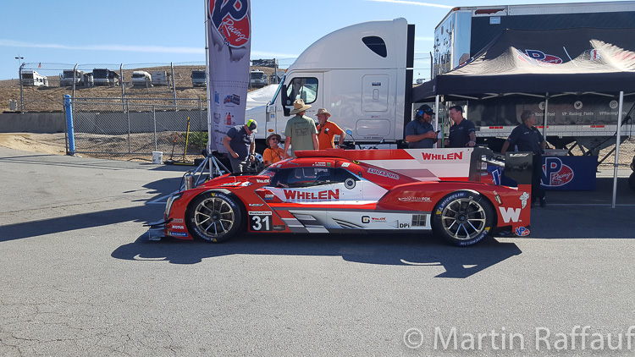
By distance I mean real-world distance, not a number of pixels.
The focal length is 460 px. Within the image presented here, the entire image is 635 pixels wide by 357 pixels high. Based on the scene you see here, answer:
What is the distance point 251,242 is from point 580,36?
8.10 m

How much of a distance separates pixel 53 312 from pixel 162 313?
34.0 inches

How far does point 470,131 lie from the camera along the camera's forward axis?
7.56 m

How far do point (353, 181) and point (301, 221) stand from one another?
83 centimetres

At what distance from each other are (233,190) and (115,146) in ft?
53.2

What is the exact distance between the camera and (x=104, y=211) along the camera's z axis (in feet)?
26.1

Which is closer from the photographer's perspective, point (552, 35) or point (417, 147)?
point (417, 147)

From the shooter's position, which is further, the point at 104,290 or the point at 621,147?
the point at 621,147

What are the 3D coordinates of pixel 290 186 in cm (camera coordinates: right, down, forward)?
(-34, 10, 584)

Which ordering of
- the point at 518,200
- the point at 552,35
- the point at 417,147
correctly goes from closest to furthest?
the point at 518,200
the point at 417,147
the point at 552,35

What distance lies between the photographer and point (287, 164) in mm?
5984

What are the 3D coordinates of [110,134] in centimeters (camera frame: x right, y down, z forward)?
(-1036, -218, 2303)

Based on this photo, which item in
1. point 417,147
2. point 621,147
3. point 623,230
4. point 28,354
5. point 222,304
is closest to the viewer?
point 28,354

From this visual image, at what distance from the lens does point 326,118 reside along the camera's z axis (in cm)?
809

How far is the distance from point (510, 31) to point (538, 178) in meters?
3.40

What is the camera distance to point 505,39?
374 inches

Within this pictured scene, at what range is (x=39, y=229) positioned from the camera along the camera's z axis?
260 inches

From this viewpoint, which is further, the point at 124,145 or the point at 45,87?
the point at 45,87

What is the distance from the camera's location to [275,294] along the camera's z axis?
404 cm

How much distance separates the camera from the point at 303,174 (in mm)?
5875

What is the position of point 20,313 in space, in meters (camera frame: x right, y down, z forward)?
(-2.35, 1.07, 3.64)

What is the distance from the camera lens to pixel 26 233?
6402mm

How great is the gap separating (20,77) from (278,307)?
2300 cm
